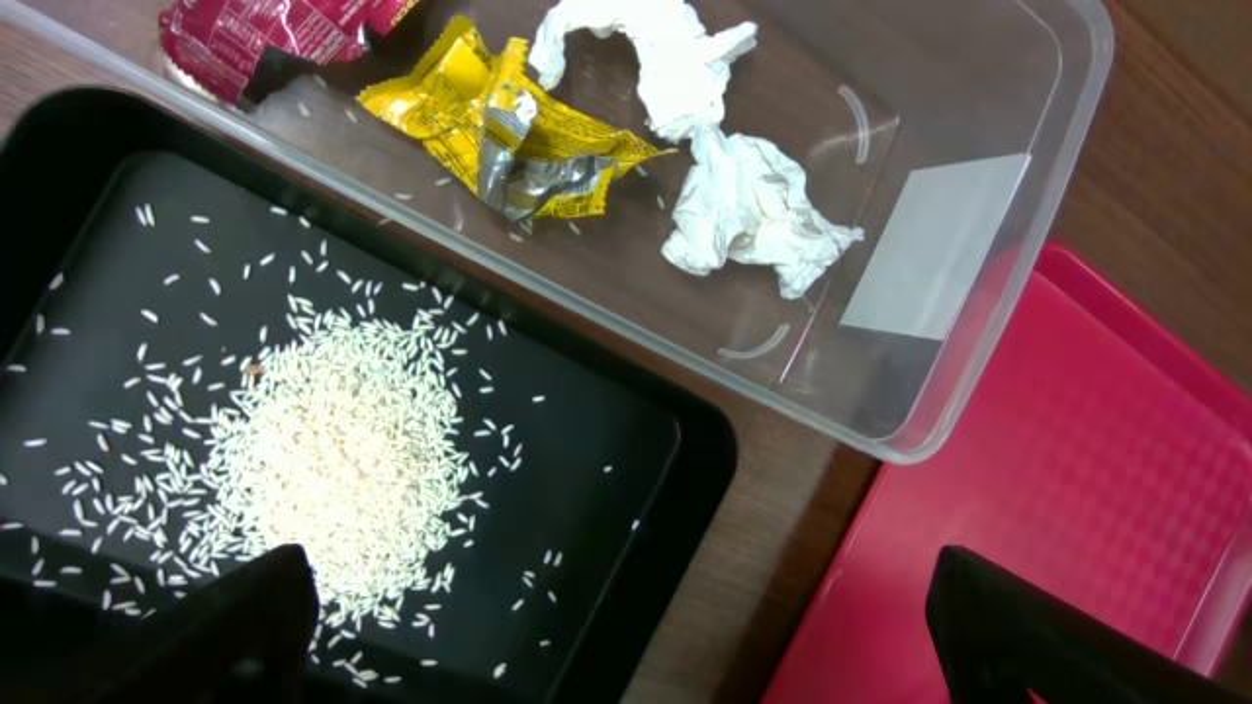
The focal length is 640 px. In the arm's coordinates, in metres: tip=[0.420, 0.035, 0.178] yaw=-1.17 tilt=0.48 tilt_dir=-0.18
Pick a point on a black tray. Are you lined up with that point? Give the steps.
Black tray: pixel (102, 157)
Where the gripper would land: (504, 407)
Offset right in the picture ≈ -0.141 m
Offset up in the picture ≈ 0.093 m
Picture right, in the arm's axes = (cos(yaw), sin(yaw)) = (cos(-1.17), sin(-1.17)) = (0.390, -0.921)
Picture up, in the arm's axes = (-sin(yaw), cos(yaw)) = (0.921, 0.390)
Move = offset right × picture right + offset up × picture up = -0.141 × (0.390, -0.921) + 0.093 × (0.921, 0.390) = (0.031, 0.166) m
Goal = tip + move = (0.420, 0.035) + (0.031, 0.166) = (0.451, 0.201) m
Length of the move = √(0.031² + 0.166²) = 0.169 m
Lined up (within 0.02 m)? 0.169 ≥ 0.02, so no
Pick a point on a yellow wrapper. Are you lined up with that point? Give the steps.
Yellow wrapper: pixel (454, 104)
Where the gripper would land: (504, 407)
Offset right in the picture ≈ -0.022 m
Offset up in the picture ≈ 0.121 m
Picture right, in the arm's axes = (cos(yaw), sin(yaw)) = (cos(-1.17), sin(-1.17)) = (0.390, -0.921)
Picture up, in the arm's axes = (-sin(yaw), cos(yaw)) = (0.921, 0.390)
Move = offset right × picture right + offset up × picture up = -0.022 × (0.390, -0.921) + 0.121 × (0.921, 0.390) = (0.103, 0.067) m
Goal = tip + move = (0.420, 0.035) + (0.103, 0.067) = (0.523, 0.102) m
Length of the move = √(0.103² + 0.067²) = 0.123 m
Lined up (within 0.02 m)? 0.123 ≥ 0.02, so no
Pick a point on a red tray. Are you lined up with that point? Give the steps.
Red tray: pixel (1084, 480)
Where the gripper would land: (504, 407)
Offset right in the picture ≈ 0.341 m
Offset up in the picture ≈ -0.054 m
Picture right, in the arm's axes = (cos(yaw), sin(yaw)) = (cos(-1.17), sin(-1.17)) = (0.390, -0.921)
Picture up, in the arm's axes = (-sin(yaw), cos(yaw)) = (0.921, 0.390)
Move = offset right × picture right + offset up × picture up = 0.341 × (0.390, -0.921) + (-0.054) × (0.921, 0.390) = (0.083, -0.335) m
Goal = tip + move = (0.420, 0.035) + (0.083, -0.335) = (0.503, -0.300) m
Length of the move = √(0.083² + (-0.335)²) = 0.345 m
Lined up (within 0.02 m)? 0.345 ≥ 0.02, so no
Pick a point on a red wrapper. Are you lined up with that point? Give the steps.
Red wrapper: pixel (220, 32)
Where the gripper would land: (504, 407)
Offset right in the picture ≈ -0.099 m
Offset up in the picture ≈ 0.134 m
Picture right, in the arm's axes = (cos(yaw), sin(yaw)) = (cos(-1.17), sin(-1.17)) = (0.390, -0.921)
Picture up, in the arm's axes = (-sin(yaw), cos(yaw)) = (0.921, 0.390)
Move = offset right × picture right + offset up × picture up = -0.099 × (0.390, -0.921) + 0.134 × (0.921, 0.390) = (0.085, 0.143) m
Goal = tip + move = (0.420, 0.035) + (0.085, 0.143) = (0.505, 0.178) m
Length of the move = √(0.085² + 0.143²) = 0.166 m
Lined up (within 0.02 m)? 0.166 ≥ 0.02, so no
